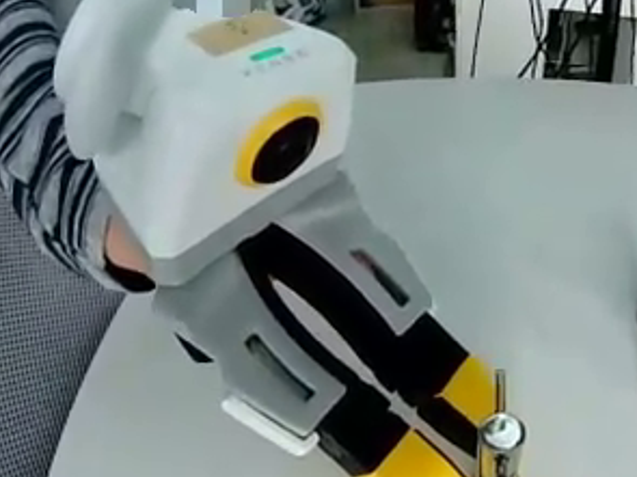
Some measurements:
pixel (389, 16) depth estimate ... 470.7 cm
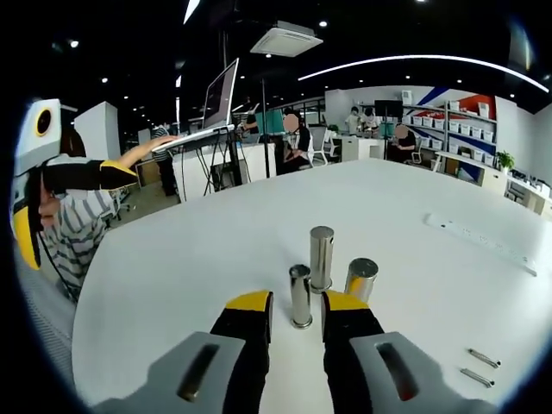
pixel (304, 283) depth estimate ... 11.1 cm
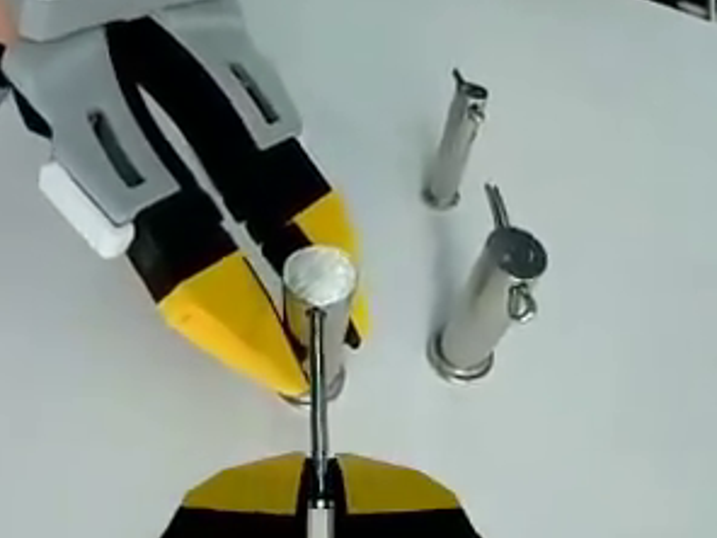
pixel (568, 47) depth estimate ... 37.8 cm
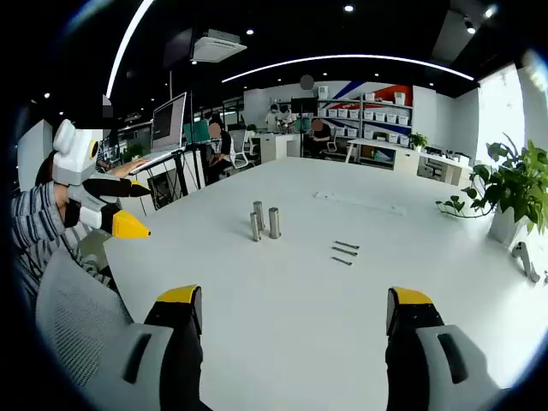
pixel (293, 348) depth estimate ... 17.1 cm
